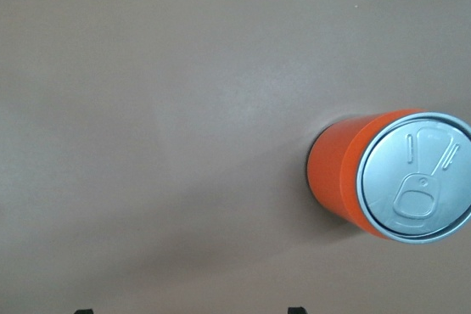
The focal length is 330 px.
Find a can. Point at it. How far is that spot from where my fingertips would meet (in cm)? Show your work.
Where the fingertips would meet: pixel (191, 312), depth ≈ 16.4 cm
Can: pixel (399, 172), depth ≈ 40.8 cm
Ahead = object depth − fingertip depth = 40.8 − 16.4 = 24.4 cm
Right of the fingertips ≈ 24.3 cm
Down from the fingertips ≈ -8.5 cm
Total distance = √(ahead² + right² + down²) = √(24.4² + 24.3² + (-8.5)²) = 35.5 cm
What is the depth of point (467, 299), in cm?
63.9
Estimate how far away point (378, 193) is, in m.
0.413
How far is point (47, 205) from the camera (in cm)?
62.8
